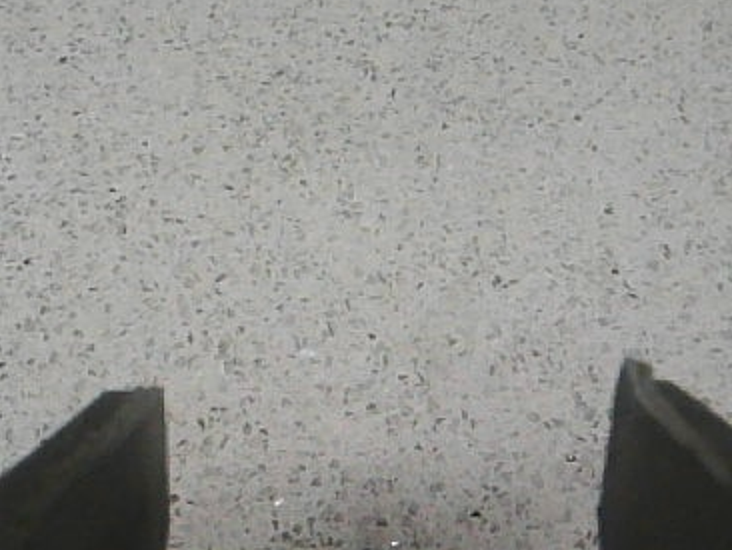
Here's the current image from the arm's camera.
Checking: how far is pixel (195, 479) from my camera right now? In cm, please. 25.1 centimeters.
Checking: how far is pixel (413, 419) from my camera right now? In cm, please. 25.8 centimeters.
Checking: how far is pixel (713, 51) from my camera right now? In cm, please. 30.9 centimeters.
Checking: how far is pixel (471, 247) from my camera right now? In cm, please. 27.9 centimeters.
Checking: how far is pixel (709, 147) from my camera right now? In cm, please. 29.4 centimeters.
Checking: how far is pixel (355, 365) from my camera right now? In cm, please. 26.4 centimeters.
